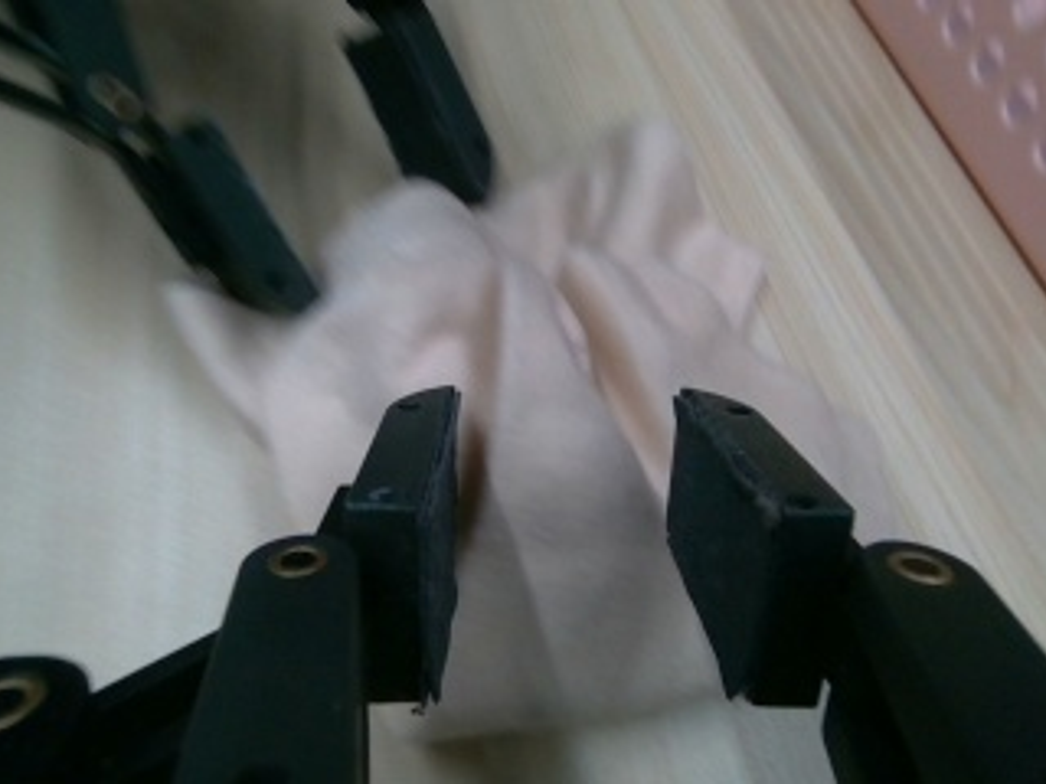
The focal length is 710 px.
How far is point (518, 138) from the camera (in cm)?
18.6
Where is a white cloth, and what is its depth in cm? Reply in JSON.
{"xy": [606, 311], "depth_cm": 11.4}
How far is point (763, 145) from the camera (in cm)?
19.1
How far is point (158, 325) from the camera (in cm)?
15.2
